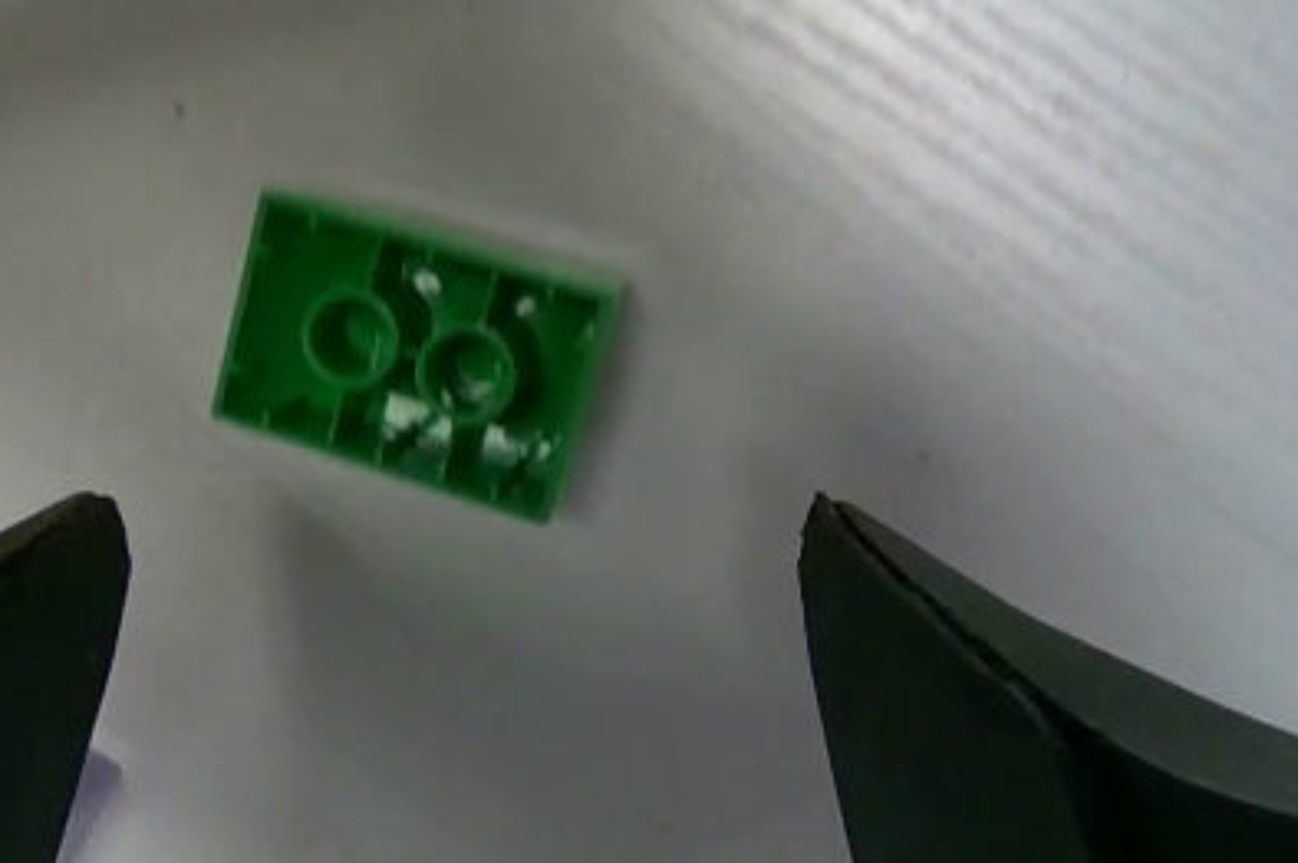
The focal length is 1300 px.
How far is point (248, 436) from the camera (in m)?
0.20
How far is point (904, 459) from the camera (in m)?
0.18
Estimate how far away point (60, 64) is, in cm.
19.1
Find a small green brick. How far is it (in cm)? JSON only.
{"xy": [416, 354], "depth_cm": 16.9}
